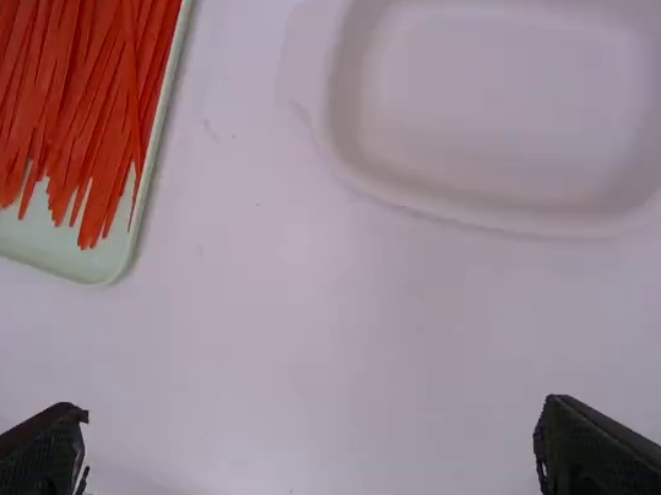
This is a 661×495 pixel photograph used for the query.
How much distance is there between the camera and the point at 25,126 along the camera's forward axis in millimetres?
339

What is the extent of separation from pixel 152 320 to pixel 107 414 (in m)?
0.081

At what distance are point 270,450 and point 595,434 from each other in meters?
0.279

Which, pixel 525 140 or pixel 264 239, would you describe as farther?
pixel 264 239

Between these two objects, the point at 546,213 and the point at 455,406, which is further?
the point at 455,406

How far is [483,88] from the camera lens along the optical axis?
288mm

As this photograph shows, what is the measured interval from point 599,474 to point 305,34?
250 millimetres

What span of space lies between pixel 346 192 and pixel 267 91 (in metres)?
0.085

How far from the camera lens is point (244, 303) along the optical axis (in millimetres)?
322

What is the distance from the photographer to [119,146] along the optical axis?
328 mm

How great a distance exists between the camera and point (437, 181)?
0.294 m

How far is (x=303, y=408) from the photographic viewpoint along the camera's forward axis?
31.7cm

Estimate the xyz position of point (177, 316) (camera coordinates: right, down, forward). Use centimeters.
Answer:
(-10.7, 4.8, 33.1)

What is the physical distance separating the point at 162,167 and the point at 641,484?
0.318 meters

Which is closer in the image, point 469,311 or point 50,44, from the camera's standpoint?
point 469,311

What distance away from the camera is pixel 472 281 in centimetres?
29.5

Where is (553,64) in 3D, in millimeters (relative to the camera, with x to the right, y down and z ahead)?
(128, -105, 281)

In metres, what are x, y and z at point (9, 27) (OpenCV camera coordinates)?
(-0.232, -0.159, 0.335)

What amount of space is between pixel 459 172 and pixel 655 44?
0.118m

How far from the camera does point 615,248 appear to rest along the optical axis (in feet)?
0.919

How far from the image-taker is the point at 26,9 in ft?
1.084

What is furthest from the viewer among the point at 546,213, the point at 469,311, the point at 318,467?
the point at 318,467

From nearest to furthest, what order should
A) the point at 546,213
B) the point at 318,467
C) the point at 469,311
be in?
the point at 546,213
the point at 469,311
the point at 318,467
